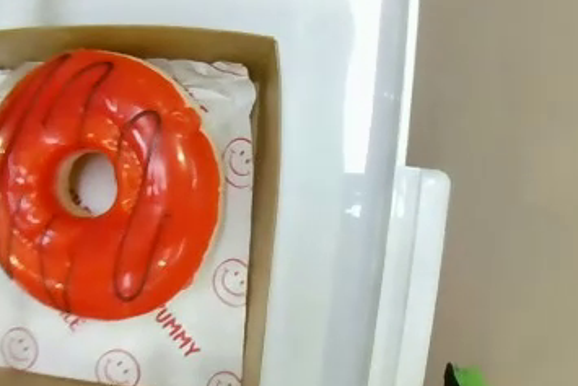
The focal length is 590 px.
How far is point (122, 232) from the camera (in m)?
0.188
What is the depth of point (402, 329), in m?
0.190
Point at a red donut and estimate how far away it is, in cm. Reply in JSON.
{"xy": [116, 263], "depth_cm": 18.9}
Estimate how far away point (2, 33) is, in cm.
19.8
